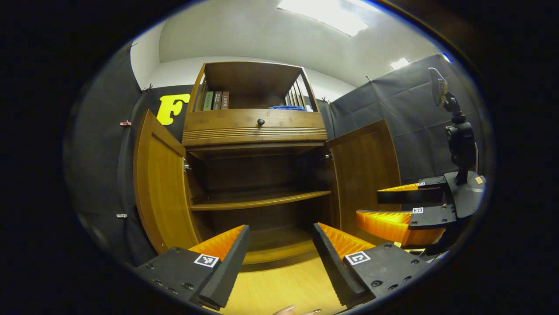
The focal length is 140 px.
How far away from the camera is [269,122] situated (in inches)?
19.71

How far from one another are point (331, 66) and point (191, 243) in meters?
2.99

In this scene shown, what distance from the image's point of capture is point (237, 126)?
46.4cm

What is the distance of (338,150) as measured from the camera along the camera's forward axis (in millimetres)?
481

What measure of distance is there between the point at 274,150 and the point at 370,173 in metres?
0.38

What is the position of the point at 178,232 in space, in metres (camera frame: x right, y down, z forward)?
(-0.227, 0.190, 0.218)

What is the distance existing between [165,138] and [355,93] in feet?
4.94

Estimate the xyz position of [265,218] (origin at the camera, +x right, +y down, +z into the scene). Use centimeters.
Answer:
(-6.9, 39.9, 75.7)

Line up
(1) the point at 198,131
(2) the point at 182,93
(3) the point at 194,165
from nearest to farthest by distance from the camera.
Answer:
1. (1) the point at 198,131
2. (3) the point at 194,165
3. (2) the point at 182,93

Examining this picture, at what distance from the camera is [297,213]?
801 millimetres

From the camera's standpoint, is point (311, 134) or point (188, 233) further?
point (311, 134)

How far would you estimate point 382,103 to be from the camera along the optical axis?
0.82 meters

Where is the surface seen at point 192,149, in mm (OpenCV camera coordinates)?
(-289, -35, 413)

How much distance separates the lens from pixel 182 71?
0.96 meters

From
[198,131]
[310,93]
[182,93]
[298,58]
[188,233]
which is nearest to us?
[188,233]

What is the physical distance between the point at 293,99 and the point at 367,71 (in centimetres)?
241.0

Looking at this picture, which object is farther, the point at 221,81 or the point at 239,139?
the point at 221,81

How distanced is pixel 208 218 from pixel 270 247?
338 mm

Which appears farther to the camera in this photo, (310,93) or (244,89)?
(244,89)

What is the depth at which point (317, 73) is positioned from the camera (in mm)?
2017

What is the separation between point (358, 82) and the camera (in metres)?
2.27

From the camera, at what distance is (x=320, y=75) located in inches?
79.13

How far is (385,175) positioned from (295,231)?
2.063 feet
